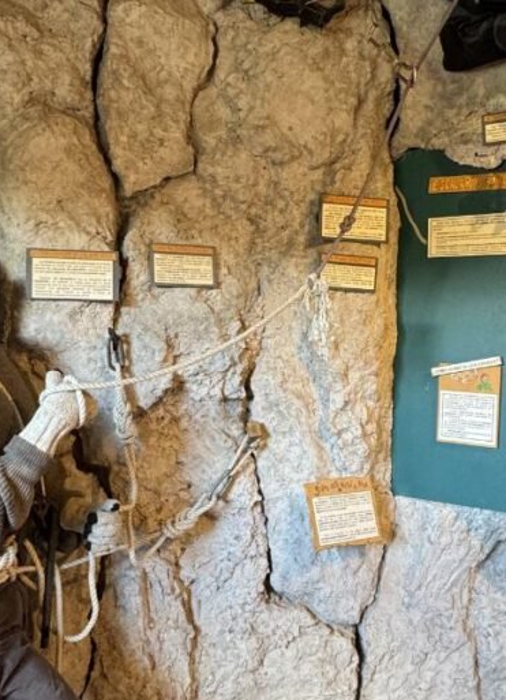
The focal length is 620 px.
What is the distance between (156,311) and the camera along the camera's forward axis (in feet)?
6.33

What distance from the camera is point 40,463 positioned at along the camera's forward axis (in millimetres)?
1458

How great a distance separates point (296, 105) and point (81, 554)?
1.55 m

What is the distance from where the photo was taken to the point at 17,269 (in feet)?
5.93

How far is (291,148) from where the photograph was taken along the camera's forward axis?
1.96 meters

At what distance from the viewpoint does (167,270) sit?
6.27 ft

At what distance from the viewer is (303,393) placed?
2080 millimetres

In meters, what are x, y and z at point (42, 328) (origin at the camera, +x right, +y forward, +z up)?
(-0.63, 1.84, 0.07)

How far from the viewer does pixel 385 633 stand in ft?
7.22

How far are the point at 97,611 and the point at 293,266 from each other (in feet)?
4.08

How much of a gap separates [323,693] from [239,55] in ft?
7.14

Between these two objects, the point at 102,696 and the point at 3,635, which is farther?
the point at 102,696

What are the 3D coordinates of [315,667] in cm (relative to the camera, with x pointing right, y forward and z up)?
(22, 215, -110)

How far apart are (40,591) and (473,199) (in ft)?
5.98

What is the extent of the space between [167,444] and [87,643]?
70 centimetres

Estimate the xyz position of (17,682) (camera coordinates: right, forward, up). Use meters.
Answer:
(-0.61, 1.58, -0.85)

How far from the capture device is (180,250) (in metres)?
1.92

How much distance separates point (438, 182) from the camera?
80.3 inches

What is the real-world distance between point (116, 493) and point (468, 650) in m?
1.40

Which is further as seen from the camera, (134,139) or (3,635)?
(134,139)

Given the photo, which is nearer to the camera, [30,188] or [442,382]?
[30,188]
